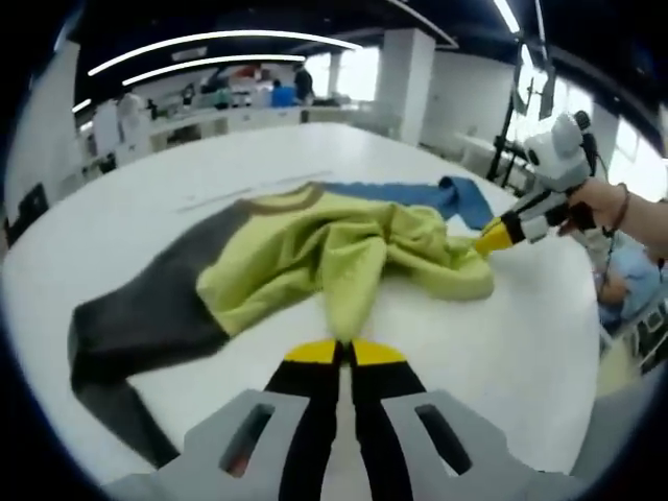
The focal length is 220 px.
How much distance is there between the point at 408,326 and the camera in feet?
0.55

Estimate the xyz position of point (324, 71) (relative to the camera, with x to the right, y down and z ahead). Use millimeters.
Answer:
(-449, -4320, 4181)

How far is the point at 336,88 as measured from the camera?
4.44 metres

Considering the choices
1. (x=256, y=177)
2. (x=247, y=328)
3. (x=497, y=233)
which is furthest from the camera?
(x=256, y=177)

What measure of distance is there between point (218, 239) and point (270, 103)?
256.0 cm

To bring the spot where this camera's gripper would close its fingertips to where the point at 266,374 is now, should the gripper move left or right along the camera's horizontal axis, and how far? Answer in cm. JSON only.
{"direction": "left", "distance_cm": 4.9}

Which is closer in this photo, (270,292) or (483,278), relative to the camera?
(270,292)

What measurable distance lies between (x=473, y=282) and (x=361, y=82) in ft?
17.21

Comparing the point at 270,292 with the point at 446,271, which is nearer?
the point at 270,292

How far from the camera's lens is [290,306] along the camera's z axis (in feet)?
0.57

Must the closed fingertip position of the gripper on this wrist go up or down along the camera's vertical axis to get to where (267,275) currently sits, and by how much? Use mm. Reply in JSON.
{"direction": "up", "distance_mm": 28}

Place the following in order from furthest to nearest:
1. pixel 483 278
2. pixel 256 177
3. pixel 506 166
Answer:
1. pixel 506 166
2. pixel 256 177
3. pixel 483 278

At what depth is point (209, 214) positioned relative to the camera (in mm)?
271

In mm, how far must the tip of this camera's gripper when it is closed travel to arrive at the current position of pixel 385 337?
52

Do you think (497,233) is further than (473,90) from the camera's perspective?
No

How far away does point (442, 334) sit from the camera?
0.536 ft

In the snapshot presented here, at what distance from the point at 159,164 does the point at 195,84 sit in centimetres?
520.0

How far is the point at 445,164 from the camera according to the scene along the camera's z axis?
0.61 meters

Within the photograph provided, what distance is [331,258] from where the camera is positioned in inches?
6.09

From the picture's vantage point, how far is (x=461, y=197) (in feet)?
1.16

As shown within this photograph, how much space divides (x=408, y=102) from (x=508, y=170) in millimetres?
2838

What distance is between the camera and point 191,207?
281 millimetres

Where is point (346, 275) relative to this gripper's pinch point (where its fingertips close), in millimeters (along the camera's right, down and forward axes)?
(5, -32, 26)

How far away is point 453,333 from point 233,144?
721mm

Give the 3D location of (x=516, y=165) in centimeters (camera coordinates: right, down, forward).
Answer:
(138.2, -65.9, 128.2)

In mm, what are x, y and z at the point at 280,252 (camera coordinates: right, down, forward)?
(-51, 3, 179)

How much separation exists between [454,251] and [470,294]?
4.8cm
